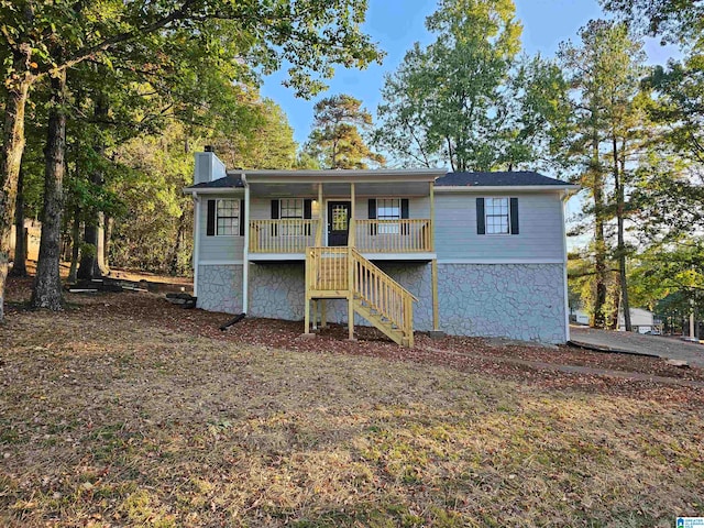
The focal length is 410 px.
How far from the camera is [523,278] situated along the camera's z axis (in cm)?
1166

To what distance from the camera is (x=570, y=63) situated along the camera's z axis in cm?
1948

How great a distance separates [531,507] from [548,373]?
4797 mm

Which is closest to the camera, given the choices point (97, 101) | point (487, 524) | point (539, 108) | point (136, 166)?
point (487, 524)

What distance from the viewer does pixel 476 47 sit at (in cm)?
2116

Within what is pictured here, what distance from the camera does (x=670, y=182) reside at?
14305mm

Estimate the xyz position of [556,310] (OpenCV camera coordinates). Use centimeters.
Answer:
(581, 133, 1157)

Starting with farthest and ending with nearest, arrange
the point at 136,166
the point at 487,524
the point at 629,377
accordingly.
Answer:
the point at 136,166 → the point at 629,377 → the point at 487,524

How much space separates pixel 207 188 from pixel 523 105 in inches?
674

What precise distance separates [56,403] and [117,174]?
407 inches

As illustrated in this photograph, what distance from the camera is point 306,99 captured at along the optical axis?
987 cm

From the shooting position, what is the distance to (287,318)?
470 inches

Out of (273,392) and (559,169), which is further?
(559,169)

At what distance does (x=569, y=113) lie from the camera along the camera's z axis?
62.7 feet

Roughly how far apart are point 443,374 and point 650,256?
15237mm

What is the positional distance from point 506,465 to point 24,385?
5143 millimetres

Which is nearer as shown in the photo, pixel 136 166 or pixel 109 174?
pixel 109 174

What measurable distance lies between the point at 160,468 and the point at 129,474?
0.71ft

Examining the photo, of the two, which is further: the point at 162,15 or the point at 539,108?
the point at 539,108

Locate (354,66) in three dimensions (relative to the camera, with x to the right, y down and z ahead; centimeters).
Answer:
(6, -448, 921)

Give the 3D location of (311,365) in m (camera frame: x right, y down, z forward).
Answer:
(-0.64, 1.63, 6.51)

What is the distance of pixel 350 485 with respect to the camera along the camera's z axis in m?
3.26

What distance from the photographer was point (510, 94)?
843 inches
